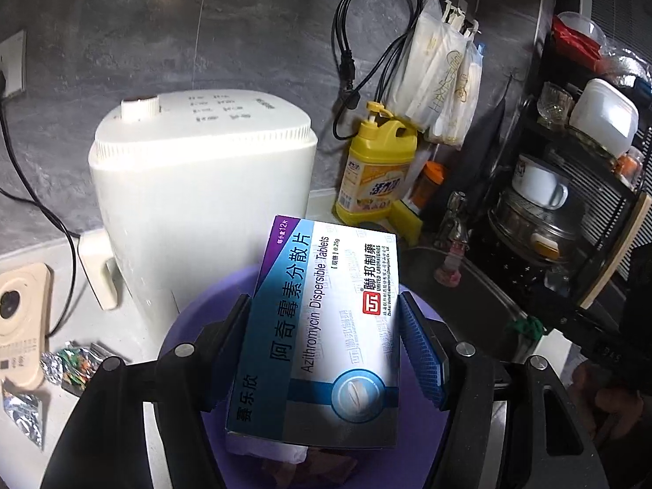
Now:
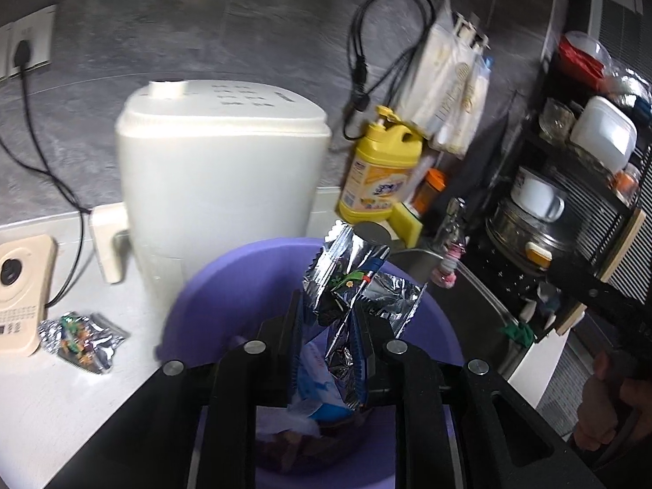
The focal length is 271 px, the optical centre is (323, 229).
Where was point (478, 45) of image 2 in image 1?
[469, 31]
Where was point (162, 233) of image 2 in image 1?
[147, 263]
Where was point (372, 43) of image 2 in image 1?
[358, 36]
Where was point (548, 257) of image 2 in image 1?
[554, 248]
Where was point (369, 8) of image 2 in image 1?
[352, 0]
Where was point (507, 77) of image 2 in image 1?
[501, 62]
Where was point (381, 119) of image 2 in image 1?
[373, 116]
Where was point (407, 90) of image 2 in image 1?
[398, 83]
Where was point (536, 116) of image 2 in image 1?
[533, 101]
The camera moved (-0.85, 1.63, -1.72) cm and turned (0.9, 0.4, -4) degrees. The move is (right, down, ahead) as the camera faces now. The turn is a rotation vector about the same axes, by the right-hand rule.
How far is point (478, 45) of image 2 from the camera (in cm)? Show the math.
In image 1: (469, 31)
Lens distortion: too large to triangulate
Depth ≈ 39.1 cm
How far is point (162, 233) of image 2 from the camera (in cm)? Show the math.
In image 1: (147, 263)
Lens distortion: too large to triangulate
Depth ≈ 19.5 cm
